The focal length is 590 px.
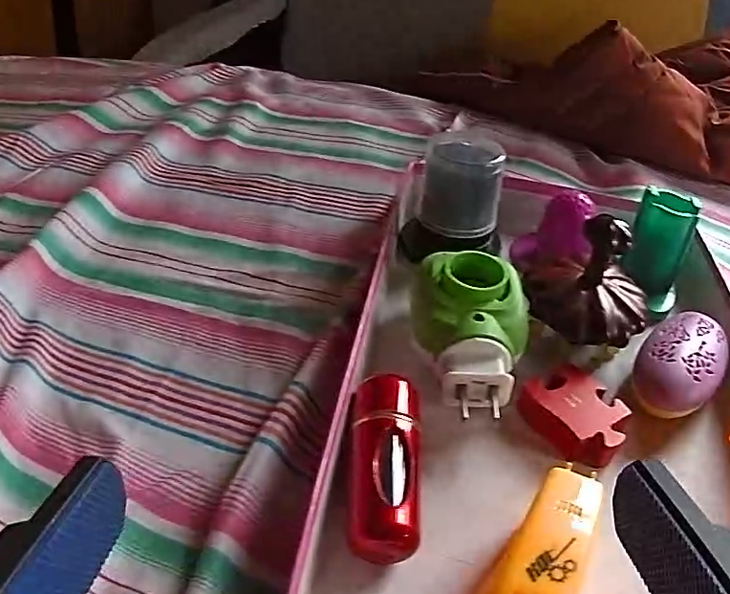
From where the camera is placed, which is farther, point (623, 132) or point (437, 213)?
point (623, 132)

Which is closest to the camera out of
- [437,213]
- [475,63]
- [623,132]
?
[437,213]

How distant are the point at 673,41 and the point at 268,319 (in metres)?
0.931

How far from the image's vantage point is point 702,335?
24.8cm

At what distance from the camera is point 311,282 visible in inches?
12.34

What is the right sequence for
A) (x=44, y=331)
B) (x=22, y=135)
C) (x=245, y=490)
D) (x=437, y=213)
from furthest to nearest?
1. (x=22, y=135)
2. (x=437, y=213)
3. (x=44, y=331)
4. (x=245, y=490)

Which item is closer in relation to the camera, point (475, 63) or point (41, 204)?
point (41, 204)

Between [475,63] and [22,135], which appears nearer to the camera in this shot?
[22,135]

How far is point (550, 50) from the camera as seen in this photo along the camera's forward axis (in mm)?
926

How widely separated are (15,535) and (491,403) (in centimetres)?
19.1

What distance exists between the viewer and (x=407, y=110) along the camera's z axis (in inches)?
19.54

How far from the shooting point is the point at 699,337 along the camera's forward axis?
24.6cm

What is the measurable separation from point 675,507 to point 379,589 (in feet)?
0.402

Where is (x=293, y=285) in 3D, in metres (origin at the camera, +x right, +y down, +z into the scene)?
(-0.038, -0.006, 0.311)

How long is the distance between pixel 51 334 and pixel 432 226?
20.8 centimetres

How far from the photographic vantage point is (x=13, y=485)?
7.77 inches

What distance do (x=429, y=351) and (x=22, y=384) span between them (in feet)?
0.605

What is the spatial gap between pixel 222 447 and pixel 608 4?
3.178ft

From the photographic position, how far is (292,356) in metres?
0.270

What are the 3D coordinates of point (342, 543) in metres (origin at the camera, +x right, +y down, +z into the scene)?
(-0.008, 0.087, 0.193)

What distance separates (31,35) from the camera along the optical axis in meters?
0.957

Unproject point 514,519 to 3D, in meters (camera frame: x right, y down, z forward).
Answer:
(0.056, 0.084, 0.204)

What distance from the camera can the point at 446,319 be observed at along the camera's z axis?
9.51 inches
